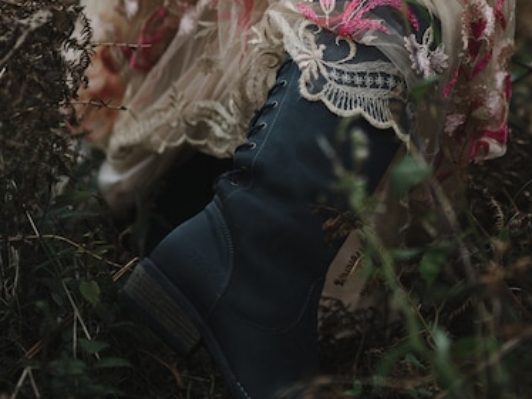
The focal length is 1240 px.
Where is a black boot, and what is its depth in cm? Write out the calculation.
Location: (259, 254)
Opposite edges: (219, 368), (364, 49)
Apparent size = √((364 − 219)² + (368 − 49)²) = 350 px
Actual size ≈ 31.5 cm
Depth = focal length × actual size / apparent size = 1240 × 31.5 / 350 = 111.6 cm
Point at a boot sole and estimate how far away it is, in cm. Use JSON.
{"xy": [181, 328], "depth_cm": 112.9}
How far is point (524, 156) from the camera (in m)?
1.510
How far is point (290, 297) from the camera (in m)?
1.126
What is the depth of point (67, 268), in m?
1.219
